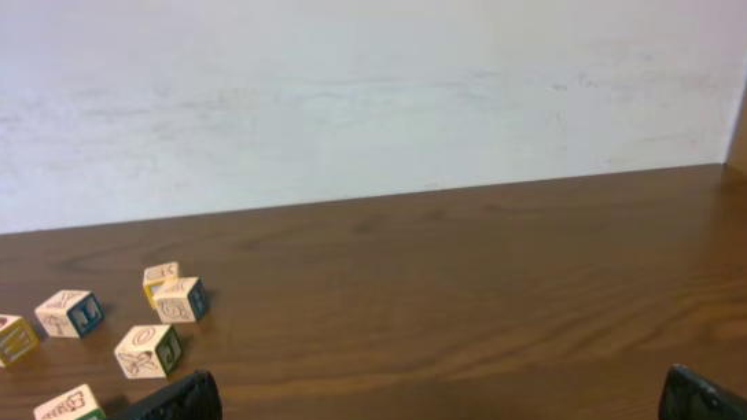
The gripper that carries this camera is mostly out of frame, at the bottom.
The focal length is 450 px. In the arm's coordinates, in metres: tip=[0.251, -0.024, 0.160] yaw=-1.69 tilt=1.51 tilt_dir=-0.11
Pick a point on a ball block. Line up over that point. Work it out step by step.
Ball block: pixel (150, 349)
Where the gripper would land: below the image
Gap right in the image: about -0.217 m
Gap up in the image: about 0.181 m
Image right, in the arm's axes = (cos(yaw), sin(yaw)) = (cos(-1.69), sin(-1.69)) = (-0.119, -0.993)
Image up, in the arm's axes = (-sin(yaw), cos(yaw)) = (0.993, -0.119)
Move = gap right * image right + gap up * image up = -0.217 * (-0.119, -0.993) + 0.181 * (0.993, -0.119) = (0.206, 0.194) m
New position = tip + move = (0.251, -0.024) + (0.206, 0.194) = (0.457, 0.170) m
Distance to move = sqrt(0.206^2 + 0.194^2) = 0.283 m
Lined up before the move (within 0.02 m)? 0.283 >= 0.02, so no
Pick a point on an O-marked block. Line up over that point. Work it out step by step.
O-marked block: pixel (158, 273)
Where the gripper would land: below the image
Gap right in the image: about -0.265 m
Gap up in the image: about 0.282 m
Image right, in the arm's axes = (cos(yaw), sin(yaw)) = (cos(-1.69), sin(-1.69)) = (-0.119, -0.993)
Image up, in the arm's axes = (-sin(yaw), cos(yaw)) = (0.993, -0.119)
Move = gap right * image right + gap up * image up = -0.265 * (-0.119, -0.993) + 0.282 * (0.993, -0.119) = (0.312, 0.230) m
New position = tip + move = (0.251, -0.024) + (0.312, 0.230) = (0.563, 0.206) m
Distance to move = sqrt(0.312^2 + 0.230^2) = 0.388 m
Lined up before the move (within 0.02 m)? 0.388 >= 0.02, so no
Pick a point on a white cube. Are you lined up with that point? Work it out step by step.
White cube: pixel (180, 297)
Where the gripper would land: below the image
Gap right in the image: about -0.227 m
Gap up in the image: about 0.247 m
Image right, in the arm's axes = (cos(yaw), sin(yaw)) = (cos(-1.69), sin(-1.69)) = (-0.119, -0.993)
Image up, in the arm's axes = (-sin(yaw), cos(yaw)) = (0.993, -0.119)
Move = gap right * image right + gap up * image up = -0.227 * (-0.119, -0.993) + 0.247 * (0.993, -0.119) = (0.272, 0.196) m
New position = tip + move = (0.251, -0.024) + (0.272, 0.196) = (0.523, 0.172) m
Distance to move = sqrt(0.272^2 + 0.196^2) = 0.335 m
Lined up (within 0.02 m)? 0.335 >= 0.02, so no
